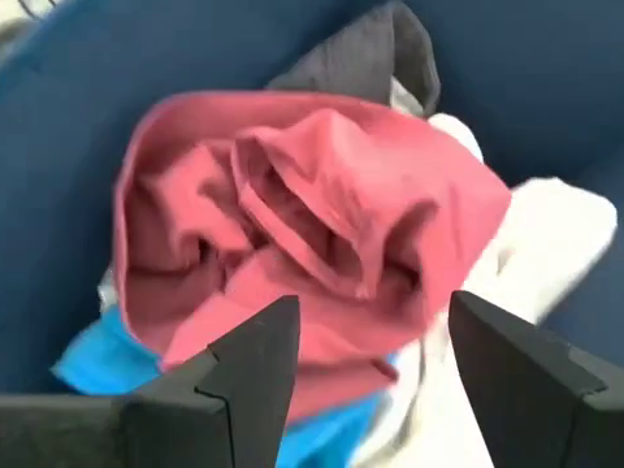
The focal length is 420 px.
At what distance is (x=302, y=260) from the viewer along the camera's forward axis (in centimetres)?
18.2

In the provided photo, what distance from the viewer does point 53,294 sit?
0.218 metres

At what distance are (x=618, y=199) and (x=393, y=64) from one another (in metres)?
0.168

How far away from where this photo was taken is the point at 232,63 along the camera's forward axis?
0.262m

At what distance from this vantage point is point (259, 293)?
185 millimetres

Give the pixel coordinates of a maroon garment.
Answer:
(313, 221)

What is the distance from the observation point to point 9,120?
165 millimetres

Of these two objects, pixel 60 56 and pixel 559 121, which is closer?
pixel 60 56

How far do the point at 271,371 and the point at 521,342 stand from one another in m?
0.045

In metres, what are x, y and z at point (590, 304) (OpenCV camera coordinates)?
(0.159, 0.040, 0.228)

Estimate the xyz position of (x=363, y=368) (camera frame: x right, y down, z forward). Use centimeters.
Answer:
(2.1, 5.5, 16.9)

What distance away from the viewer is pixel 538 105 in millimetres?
297

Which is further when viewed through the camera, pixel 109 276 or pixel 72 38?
pixel 109 276

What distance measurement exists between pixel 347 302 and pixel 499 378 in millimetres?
102

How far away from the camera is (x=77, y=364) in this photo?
20.6 centimetres

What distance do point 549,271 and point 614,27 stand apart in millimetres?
151

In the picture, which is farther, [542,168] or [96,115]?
[542,168]

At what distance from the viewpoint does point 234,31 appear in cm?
25.4
